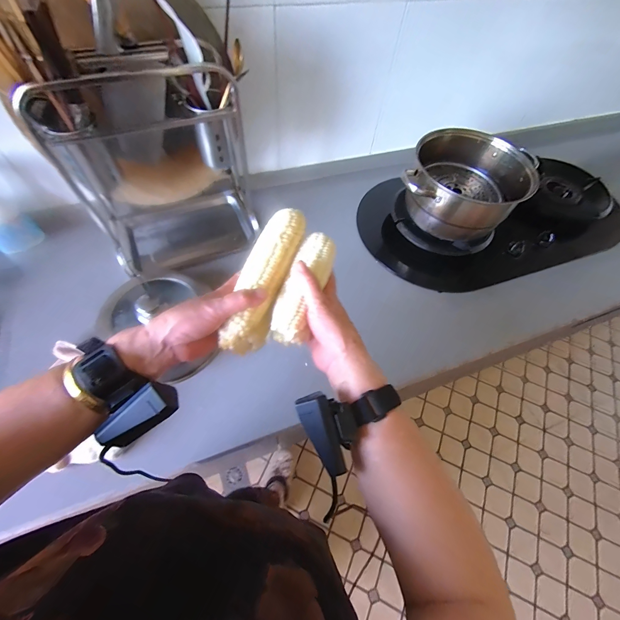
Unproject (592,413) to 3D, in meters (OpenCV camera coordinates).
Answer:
(1.305, 0.481, 1.379)

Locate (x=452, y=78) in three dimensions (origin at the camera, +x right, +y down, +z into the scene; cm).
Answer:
(40.2, -65.3, 84.2)

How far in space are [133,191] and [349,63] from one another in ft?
1.97

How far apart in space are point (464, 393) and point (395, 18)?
139.2 cm

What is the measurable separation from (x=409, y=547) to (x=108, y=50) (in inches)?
29.18

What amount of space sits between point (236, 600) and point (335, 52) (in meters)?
0.94

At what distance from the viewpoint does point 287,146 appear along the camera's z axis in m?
0.84

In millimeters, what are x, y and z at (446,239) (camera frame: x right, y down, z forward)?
(346, -179, 756)

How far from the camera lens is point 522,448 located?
4.256ft

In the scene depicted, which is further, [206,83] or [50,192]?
[50,192]

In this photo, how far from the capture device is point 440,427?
4.353ft

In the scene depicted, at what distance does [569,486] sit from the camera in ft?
4.04

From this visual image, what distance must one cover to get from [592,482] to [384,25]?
5.896ft

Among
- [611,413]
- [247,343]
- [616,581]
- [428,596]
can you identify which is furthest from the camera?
[611,413]

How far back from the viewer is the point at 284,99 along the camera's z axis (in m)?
0.74

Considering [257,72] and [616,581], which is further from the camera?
[616,581]

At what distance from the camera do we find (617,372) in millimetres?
1496

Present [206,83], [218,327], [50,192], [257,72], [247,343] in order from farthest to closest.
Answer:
[50,192], [257,72], [206,83], [247,343], [218,327]

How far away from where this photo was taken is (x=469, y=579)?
21.6cm

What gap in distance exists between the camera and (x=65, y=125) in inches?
18.67

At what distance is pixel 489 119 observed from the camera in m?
1.01

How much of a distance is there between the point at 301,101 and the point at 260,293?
0.69 meters

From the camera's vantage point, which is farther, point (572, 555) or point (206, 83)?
point (572, 555)
